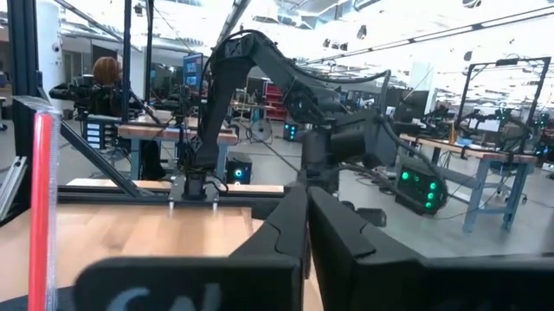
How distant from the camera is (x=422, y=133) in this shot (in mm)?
3632

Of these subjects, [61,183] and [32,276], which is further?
[61,183]

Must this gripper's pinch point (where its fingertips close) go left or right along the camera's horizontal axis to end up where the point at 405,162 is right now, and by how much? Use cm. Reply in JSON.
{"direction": "right", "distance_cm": 168.2}

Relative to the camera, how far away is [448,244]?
2.677m

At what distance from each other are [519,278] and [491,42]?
5.466 m

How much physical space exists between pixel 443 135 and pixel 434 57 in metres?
1.836

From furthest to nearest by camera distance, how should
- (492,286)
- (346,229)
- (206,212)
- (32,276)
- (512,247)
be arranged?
(512,247), (206,212), (32,276), (346,229), (492,286)

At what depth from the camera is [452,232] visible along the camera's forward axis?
293.2cm

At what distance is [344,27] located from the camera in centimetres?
484.8

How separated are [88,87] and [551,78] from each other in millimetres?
4770

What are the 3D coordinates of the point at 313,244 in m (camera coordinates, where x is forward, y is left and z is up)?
(0.089, -0.012, -0.029)

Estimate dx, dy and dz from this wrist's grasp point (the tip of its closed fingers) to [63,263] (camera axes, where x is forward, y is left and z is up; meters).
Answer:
(0.334, 0.353, -0.157)

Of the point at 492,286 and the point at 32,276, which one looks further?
the point at 32,276

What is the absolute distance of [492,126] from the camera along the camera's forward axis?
316.5 cm

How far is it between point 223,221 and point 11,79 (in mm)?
540

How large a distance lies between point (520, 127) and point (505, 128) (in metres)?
0.136

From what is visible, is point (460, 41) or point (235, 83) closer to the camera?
point (235, 83)

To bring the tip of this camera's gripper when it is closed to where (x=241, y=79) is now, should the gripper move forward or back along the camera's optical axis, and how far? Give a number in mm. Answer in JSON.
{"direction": "forward", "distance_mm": 499}

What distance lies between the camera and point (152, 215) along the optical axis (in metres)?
0.649

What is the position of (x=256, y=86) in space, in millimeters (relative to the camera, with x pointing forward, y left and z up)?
(4962, 359, 1194)

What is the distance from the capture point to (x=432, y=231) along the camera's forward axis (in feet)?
9.585

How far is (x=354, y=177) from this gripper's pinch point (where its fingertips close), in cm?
459.8

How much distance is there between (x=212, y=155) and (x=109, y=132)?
1745 mm

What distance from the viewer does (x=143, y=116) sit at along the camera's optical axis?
2287mm

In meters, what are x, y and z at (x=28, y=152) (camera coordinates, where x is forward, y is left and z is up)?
(0.609, 0.549, 0.003)

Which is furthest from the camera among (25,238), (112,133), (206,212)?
(112,133)

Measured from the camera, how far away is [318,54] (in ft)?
16.330
